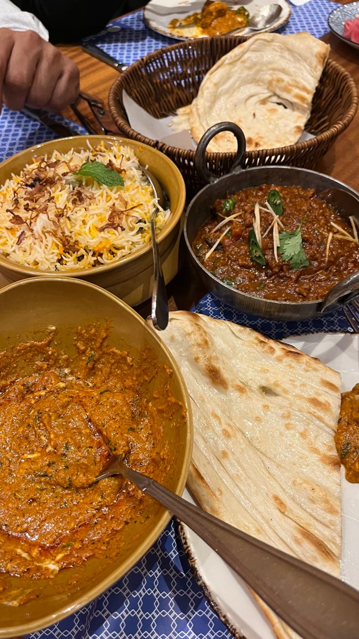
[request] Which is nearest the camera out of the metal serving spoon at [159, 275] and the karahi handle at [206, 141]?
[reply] the metal serving spoon
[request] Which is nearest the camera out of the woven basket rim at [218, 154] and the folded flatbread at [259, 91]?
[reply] the woven basket rim
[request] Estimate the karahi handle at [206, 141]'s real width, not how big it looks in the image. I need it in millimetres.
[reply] 44 millimetres
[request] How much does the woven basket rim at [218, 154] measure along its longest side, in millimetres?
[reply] 222 millimetres
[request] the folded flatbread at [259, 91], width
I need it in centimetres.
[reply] 12.3 centimetres
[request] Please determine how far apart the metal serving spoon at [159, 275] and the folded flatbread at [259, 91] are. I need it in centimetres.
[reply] 31.3 centimetres
